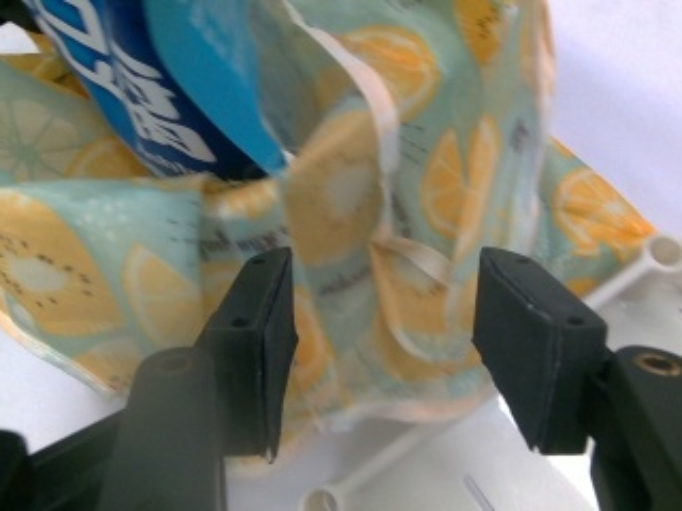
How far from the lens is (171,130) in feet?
0.336

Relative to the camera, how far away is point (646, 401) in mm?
58

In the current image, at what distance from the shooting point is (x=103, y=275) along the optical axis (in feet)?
0.318

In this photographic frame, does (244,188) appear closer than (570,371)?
No

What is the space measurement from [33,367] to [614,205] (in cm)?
29.9

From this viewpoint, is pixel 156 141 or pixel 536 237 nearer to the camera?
pixel 156 141

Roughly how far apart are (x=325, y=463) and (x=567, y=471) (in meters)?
0.100

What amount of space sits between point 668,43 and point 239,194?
0.270m

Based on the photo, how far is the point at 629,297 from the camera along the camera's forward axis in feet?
0.664

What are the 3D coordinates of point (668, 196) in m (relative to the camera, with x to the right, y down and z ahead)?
(0.160, -0.029, 0.223)

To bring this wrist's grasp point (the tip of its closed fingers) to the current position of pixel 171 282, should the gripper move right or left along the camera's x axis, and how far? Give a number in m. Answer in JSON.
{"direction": "left", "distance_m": 0.047}

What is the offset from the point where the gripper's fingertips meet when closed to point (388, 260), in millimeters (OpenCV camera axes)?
(6, -5, 39)

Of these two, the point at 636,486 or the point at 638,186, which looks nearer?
the point at 636,486

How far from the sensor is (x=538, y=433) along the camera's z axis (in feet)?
0.250

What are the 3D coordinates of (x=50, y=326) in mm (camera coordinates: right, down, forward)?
(-69, 17, 110)

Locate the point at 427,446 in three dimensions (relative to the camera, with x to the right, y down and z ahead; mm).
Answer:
(37, 81, 196)

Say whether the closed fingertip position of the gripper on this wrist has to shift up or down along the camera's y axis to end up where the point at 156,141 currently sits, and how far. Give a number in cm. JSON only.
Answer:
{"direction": "up", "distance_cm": 3.6}

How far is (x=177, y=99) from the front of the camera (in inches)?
3.85

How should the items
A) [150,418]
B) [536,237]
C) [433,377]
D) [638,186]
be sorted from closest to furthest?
[150,418] → [433,377] → [536,237] → [638,186]

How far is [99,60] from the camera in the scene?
12.3cm

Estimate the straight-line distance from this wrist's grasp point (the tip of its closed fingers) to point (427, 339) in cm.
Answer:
5.6

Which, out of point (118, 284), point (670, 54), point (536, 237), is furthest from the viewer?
point (670, 54)

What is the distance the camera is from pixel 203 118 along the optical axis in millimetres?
101

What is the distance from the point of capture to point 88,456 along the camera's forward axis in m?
0.061

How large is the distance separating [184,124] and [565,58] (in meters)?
0.242

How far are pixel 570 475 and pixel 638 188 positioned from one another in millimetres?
141

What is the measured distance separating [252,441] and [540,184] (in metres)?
0.190
